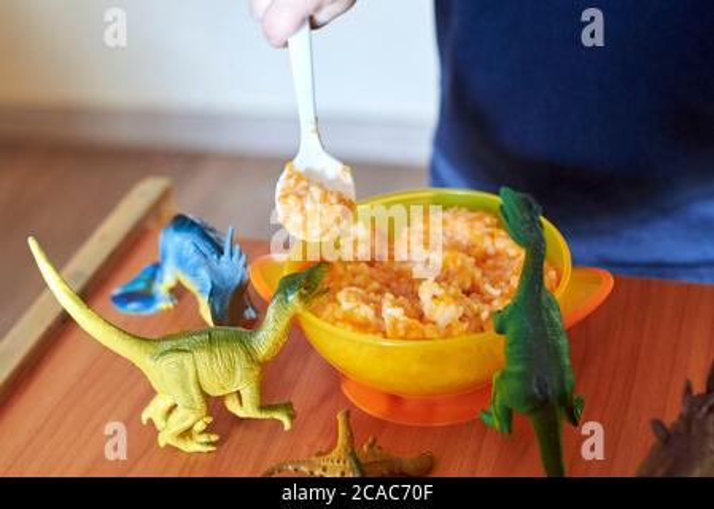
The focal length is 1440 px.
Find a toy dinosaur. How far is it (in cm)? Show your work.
Location: (197, 358)
Edge pixels: (64, 307), (271, 358)
Apparent size = sqrt((271 - 64)**2 + (358 - 307)**2) = 213 px
Real size ~ 9.8 cm
Distance from the camera = focal length * real size / apparent size = 1440 * 9.8 / 213 = 66.3 cm
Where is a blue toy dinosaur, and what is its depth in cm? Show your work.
Location: (193, 272)
Edge pixels: (115, 290), (247, 275)
Apparent size = sqrt((247 - 115)**2 + (290 - 275)**2) = 133 px
Real size ~ 6.9 cm
Distance from the camera = focal length * real size / apparent size = 1440 * 6.9 / 133 = 74.7 cm
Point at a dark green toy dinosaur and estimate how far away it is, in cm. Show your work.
Location: (531, 344)
Edge pixels: (522, 194), (547, 474)
Apparent size = sqrt((547 - 522)**2 + (474 - 194)**2) = 281 px
Real size ~ 12.1 cm
Distance from the camera = focal length * real size / apparent size = 1440 * 12.1 / 281 = 62.0 cm
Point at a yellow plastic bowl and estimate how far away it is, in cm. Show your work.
Location: (426, 355)
Edge pixels: (315, 345), (611, 279)
Apparent size = sqrt((611 - 315)**2 + (345 - 279)**2) = 303 px
Real size ~ 13.8 cm
Distance from the camera = focal length * real size / apparent size = 1440 * 13.8 / 303 = 65.6 cm
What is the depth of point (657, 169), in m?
0.834
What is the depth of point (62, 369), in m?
0.733
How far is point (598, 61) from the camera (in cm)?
81.4
